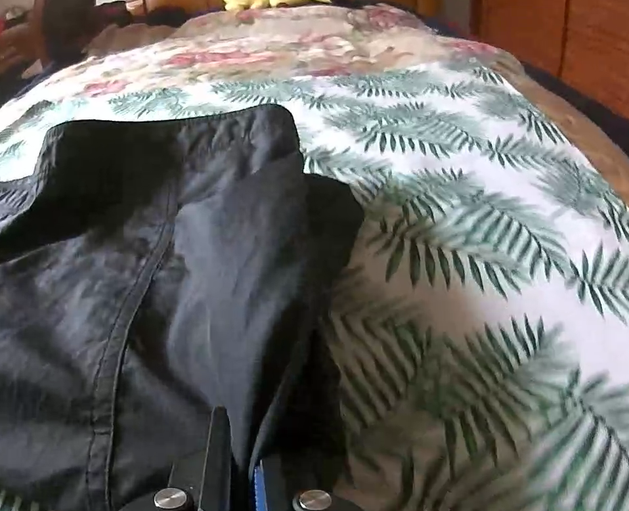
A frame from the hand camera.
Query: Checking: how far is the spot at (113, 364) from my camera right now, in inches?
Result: approx. 6.4 inches
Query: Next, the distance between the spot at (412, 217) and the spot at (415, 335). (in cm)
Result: approx. 12.4 centimetres
